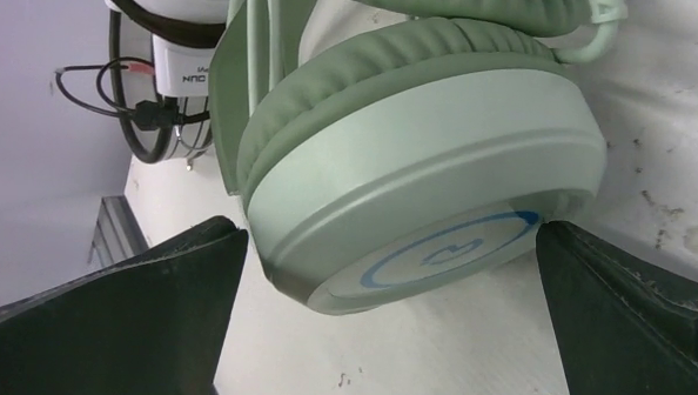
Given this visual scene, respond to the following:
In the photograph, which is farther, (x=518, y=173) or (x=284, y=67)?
(x=284, y=67)

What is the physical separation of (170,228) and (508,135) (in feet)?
1.27

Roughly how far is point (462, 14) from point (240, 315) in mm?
275

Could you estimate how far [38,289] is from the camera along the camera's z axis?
24.10 inches

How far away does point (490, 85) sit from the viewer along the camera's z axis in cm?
10.6

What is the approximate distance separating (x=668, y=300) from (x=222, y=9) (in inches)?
10.17

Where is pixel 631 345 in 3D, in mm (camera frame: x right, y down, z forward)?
(52, 27, 90)

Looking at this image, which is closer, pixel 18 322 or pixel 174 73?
pixel 18 322

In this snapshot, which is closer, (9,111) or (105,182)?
(9,111)

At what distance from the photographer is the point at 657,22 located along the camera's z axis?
5.52 inches

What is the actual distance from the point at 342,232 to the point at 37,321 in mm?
54

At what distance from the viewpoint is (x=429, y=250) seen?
4.97 inches

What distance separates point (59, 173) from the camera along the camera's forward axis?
0.55 metres

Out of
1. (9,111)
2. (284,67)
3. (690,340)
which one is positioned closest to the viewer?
(690,340)

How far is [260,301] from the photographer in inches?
12.72

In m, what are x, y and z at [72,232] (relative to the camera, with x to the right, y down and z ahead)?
(-0.302, 0.037, 0.592)

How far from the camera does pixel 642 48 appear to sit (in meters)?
0.14

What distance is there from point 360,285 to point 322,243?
2.7 cm

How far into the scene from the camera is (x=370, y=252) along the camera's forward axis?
0.11m

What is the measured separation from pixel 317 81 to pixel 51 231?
0.56 m

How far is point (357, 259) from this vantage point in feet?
0.38

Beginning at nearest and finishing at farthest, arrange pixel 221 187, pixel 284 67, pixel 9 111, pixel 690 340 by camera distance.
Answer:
pixel 690 340 → pixel 284 67 → pixel 221 187 → pixel 9 111

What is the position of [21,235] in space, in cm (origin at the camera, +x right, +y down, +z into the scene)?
(-33.9, 3.9, 56.6)
